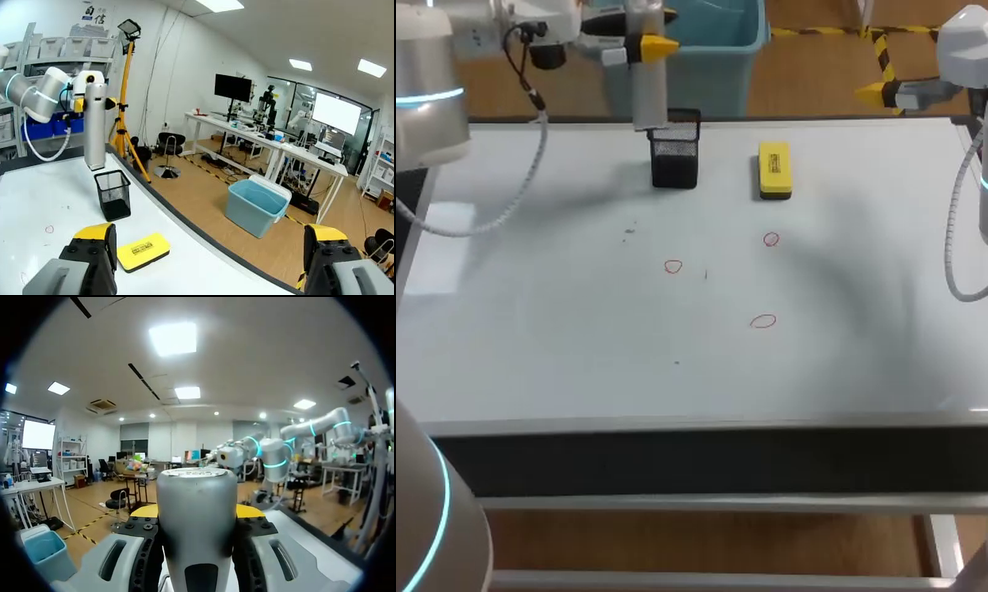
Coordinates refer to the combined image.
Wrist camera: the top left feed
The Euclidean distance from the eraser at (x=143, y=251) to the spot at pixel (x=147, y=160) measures 1.9 meters.
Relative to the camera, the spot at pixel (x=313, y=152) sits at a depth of 1.7 meters.
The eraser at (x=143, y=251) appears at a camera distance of 0.3 meters.
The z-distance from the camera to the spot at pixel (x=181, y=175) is 2.2 meters.
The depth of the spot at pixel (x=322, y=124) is 1.7 meters.
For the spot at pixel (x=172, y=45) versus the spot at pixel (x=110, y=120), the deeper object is the spot at pixel (x=172, y=45).
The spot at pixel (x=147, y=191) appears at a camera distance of 0.5 meters.
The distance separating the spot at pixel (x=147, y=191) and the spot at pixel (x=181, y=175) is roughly 1.7 meters.
